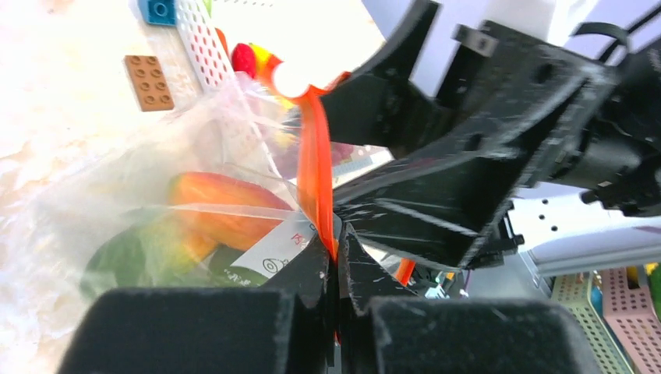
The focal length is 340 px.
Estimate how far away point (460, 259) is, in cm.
15.7
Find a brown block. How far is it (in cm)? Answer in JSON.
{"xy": [143, 65], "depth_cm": 36.7}
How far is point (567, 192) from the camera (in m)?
0.42
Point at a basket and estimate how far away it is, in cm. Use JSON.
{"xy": [572, 288], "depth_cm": 73.7}
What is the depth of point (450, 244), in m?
0.16
